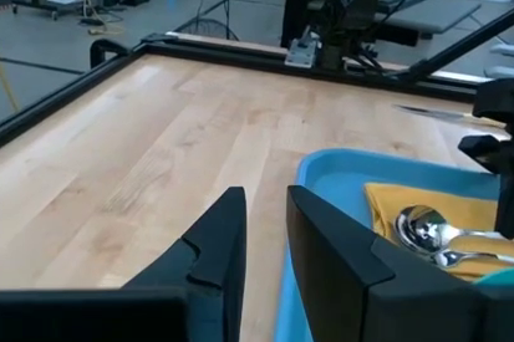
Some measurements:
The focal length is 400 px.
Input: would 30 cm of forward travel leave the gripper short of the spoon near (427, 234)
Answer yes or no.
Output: No.
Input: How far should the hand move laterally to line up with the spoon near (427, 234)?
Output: 17.8 cm right.
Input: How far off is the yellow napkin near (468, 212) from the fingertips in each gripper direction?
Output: 24.4 cm right, 17.0 cm down, 26.9 cm forward.
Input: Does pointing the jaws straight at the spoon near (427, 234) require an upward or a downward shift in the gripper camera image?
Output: Down.
